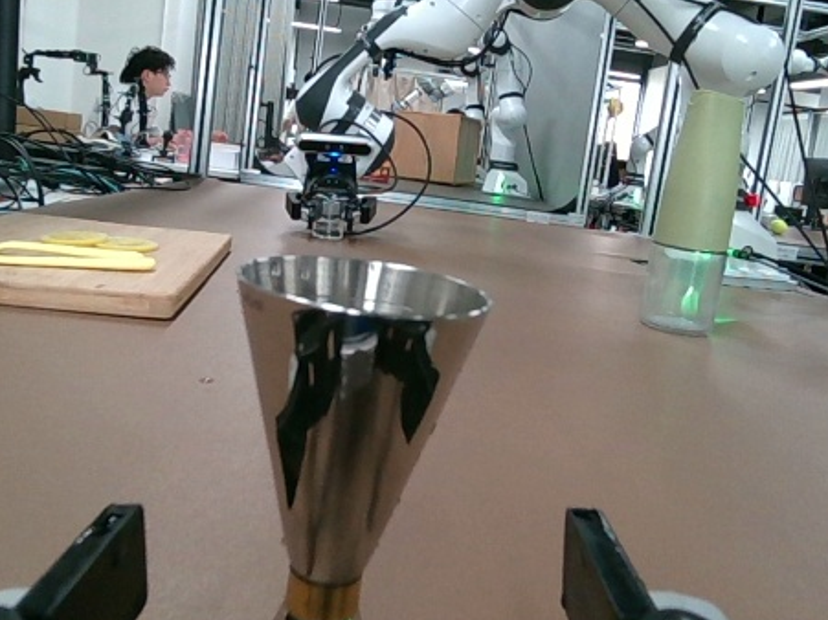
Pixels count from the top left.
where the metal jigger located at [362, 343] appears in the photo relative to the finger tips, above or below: Above.
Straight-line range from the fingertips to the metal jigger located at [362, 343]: 70mm.
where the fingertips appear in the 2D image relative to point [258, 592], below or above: Above.
